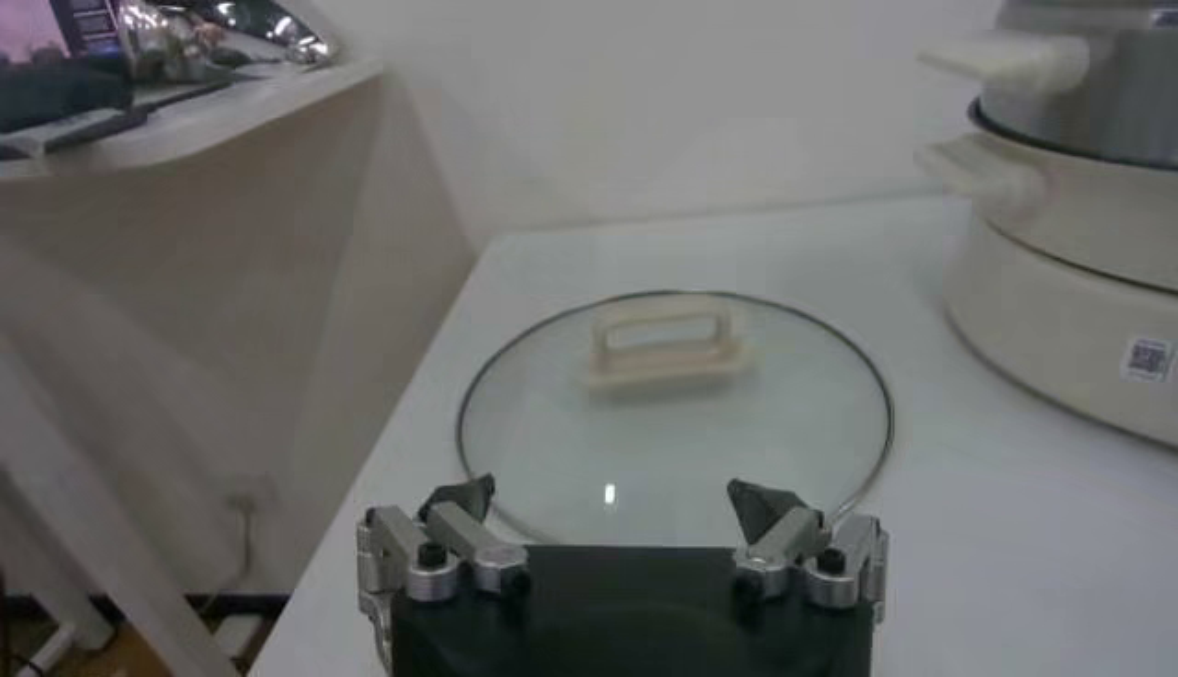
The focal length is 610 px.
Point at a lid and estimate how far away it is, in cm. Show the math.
Pixel: (665, 394)
Opposite edges: (461, 414), (891, 422)
Apparent span = √((891 − 461)² + (422 − 414)²) = 430 px
True span ≈ 27.4 cm
Distance = focal length × true span / apparent span = 610 × 27.4 / 430 = 38.9 cm
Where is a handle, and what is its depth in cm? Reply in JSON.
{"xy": [1033, 65], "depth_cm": 28.2}
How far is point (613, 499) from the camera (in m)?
0.337
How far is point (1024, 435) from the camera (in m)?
0.338
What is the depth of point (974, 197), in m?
0.329
